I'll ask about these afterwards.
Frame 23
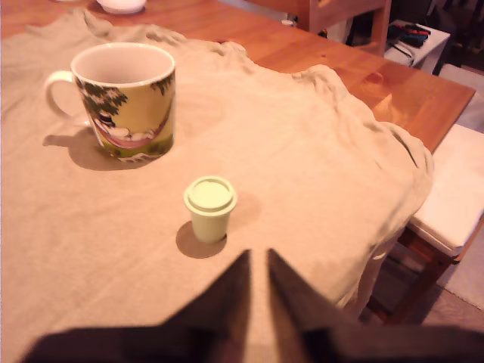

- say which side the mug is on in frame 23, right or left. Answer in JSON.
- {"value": "left"}
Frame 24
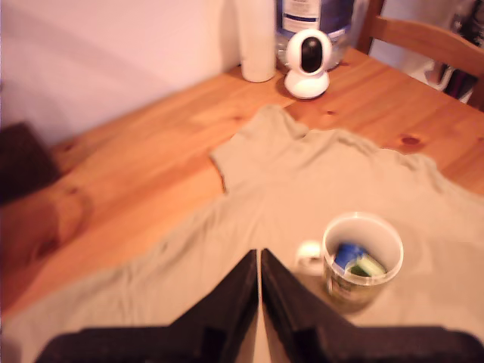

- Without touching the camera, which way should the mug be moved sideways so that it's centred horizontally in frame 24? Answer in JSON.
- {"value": "left"}
